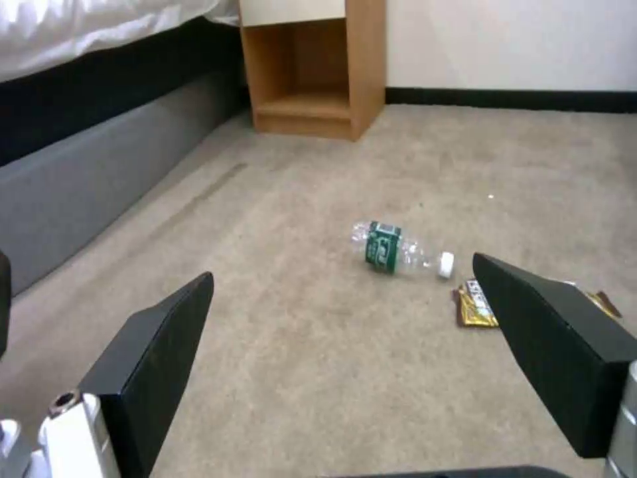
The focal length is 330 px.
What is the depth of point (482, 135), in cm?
96.3
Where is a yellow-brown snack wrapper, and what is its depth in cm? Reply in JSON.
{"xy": [476, 307], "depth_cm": 50.3}
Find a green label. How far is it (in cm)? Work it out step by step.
Pixel: (391, 247)
Opposite edges: (365, 245), (397, 250)
Span in pixels = sqrt((397 - 365)^2 + (250 - 245)^2) = 32 px
True span: about 5.5 cm
Distance = focal length * true span / span in pixels = 330 * 5.5 / 32 = 56.7 cm
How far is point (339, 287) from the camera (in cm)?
58.3
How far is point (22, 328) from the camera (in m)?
0.604
